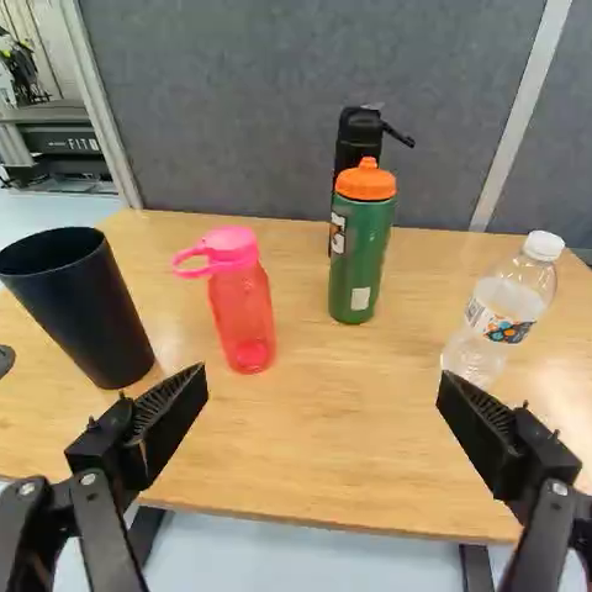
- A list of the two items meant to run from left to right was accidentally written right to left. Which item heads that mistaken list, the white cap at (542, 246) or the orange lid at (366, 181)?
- the white cap
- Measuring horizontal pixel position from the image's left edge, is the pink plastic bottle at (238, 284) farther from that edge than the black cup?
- yes
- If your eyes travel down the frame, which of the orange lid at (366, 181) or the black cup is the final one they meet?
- the black cup
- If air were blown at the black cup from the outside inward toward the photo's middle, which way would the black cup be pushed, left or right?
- right
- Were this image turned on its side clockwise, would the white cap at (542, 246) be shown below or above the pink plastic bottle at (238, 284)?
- below
